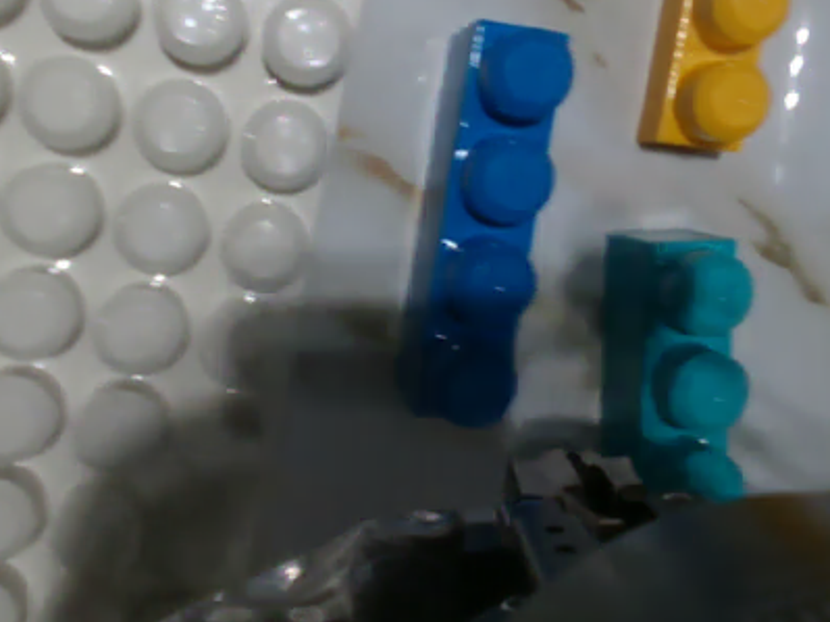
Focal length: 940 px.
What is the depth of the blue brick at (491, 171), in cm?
28.0
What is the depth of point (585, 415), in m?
0.35
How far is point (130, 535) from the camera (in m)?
0.29
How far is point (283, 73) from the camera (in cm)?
28.1
